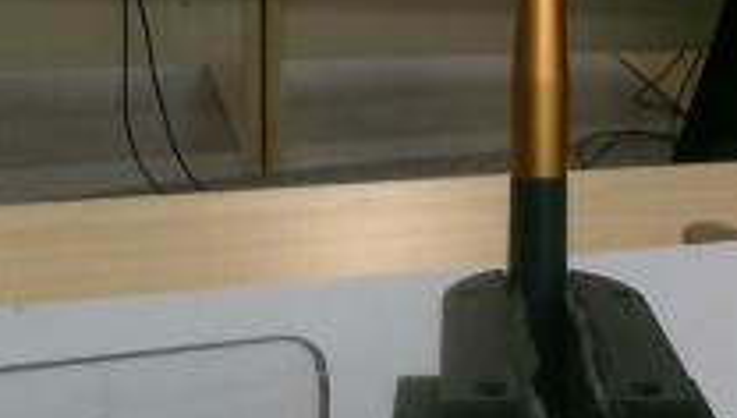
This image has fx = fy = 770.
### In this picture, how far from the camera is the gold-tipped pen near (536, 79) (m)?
0.086 m

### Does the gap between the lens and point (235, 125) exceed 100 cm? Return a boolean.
true

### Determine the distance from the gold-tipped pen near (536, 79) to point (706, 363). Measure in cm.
27.2 cm

